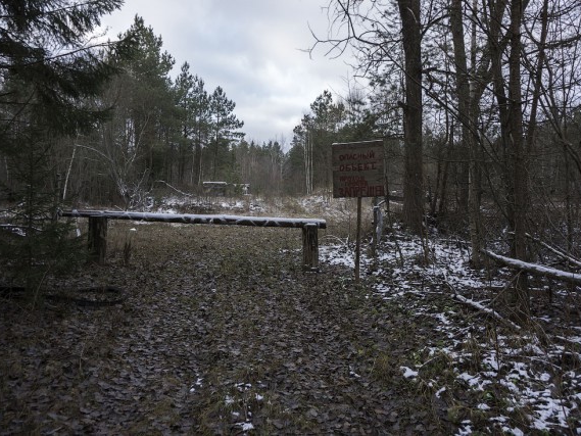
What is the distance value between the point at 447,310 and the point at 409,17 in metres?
5.73

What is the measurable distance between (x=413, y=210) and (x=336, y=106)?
28.4 meters

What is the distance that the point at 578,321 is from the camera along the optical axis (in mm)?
4333

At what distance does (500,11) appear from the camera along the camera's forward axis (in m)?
4.79

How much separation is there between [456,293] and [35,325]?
5.70 m

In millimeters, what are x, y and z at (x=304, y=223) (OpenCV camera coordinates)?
(313, 109, 8096)

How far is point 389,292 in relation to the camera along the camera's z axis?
6.56 metres

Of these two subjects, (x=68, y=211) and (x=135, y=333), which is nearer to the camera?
(x=135, y=333)

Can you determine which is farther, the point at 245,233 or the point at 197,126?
the point at 197,126

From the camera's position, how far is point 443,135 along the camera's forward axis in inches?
385

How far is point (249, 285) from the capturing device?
24.0 feet

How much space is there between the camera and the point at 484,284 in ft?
19.7

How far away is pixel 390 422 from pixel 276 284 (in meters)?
4.39

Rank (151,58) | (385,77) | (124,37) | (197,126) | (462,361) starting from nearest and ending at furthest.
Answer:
(462,361), (124,37), (385,77), (151,58), (197,126)

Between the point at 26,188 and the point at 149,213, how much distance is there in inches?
147

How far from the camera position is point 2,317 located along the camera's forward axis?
16.5 ft

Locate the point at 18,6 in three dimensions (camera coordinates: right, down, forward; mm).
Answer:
(-3929, -3063, 5605)

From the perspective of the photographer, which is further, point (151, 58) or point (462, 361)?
point (151, 58)

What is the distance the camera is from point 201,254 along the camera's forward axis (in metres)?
9.96

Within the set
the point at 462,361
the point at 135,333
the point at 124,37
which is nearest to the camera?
the point at 462,361

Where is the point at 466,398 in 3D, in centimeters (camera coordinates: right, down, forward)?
(155, 159, 328)

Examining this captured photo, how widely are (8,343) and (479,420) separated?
4.88 meters

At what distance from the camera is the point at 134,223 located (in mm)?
18002
